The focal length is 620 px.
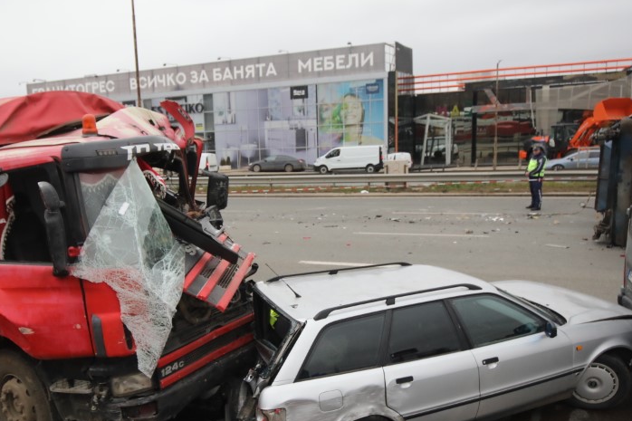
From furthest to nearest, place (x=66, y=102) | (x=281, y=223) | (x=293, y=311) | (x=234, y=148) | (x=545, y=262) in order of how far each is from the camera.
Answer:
1. (x=234, y=148)
2. (x=281, y=223)
3. (x=545, y=262)
4. (x=66, y=102)
5. (x=293, y=311)

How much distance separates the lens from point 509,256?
1279cm

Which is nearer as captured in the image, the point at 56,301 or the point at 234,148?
the point at 56,301

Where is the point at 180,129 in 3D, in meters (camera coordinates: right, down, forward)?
(-1.52, -0.90, 6.83)

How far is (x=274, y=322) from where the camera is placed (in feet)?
17.0

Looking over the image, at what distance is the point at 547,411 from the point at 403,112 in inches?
1533

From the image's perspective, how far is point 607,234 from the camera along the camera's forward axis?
14157mm

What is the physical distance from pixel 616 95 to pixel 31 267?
34.5m

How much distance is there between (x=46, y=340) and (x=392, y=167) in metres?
33.4

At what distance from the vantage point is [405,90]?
1734 inches

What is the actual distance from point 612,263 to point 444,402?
835 cm

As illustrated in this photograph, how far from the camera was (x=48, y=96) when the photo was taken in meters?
6.07

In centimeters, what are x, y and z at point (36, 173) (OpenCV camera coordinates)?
(-215, -29, 453)

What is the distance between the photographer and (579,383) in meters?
6.00

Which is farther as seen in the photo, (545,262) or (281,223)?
(281,223)

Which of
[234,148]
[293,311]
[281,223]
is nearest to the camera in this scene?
[293,311]

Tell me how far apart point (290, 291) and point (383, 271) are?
3.74ft

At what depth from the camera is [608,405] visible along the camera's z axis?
19.8 ft

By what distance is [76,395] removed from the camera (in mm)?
4536

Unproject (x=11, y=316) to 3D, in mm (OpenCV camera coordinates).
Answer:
(-2420, 839, 4590)

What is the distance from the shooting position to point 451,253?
13095 millimetres

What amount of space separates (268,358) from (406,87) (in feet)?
133

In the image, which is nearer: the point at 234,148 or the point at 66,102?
the point at 66,102
